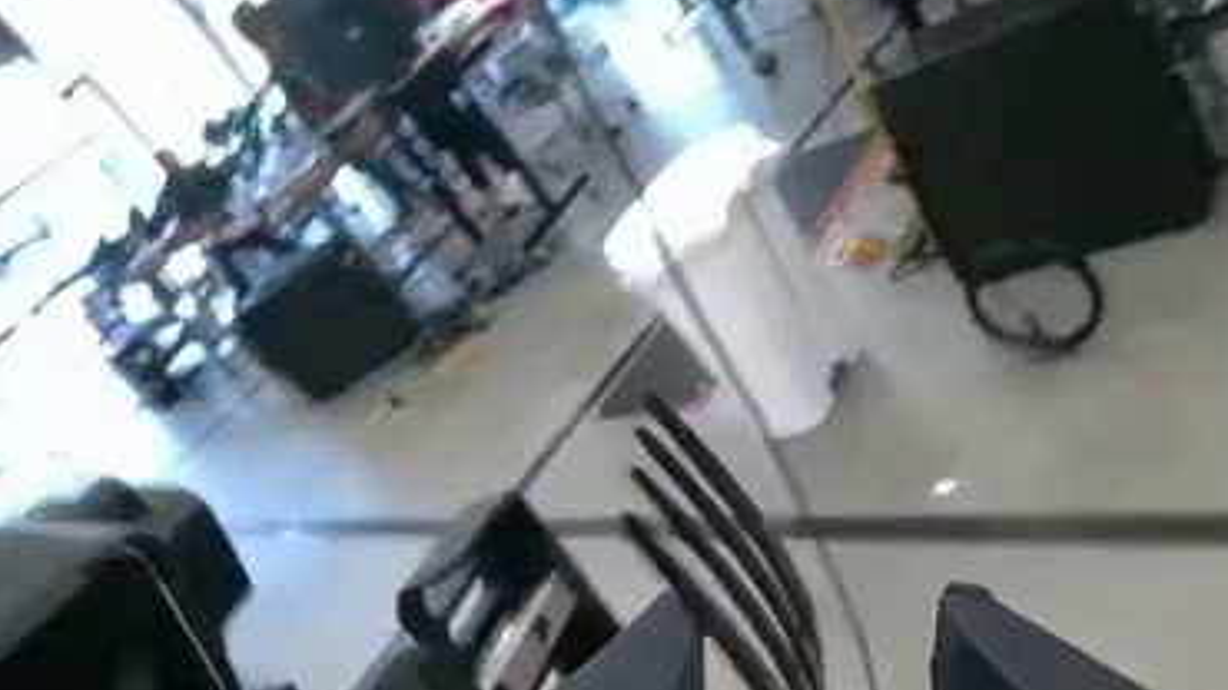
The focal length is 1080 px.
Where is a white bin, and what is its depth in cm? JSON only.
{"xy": [711, 204], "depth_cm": 224.5}
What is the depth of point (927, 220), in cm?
240.5
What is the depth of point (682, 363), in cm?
319.9
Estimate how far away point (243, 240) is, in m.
4.916
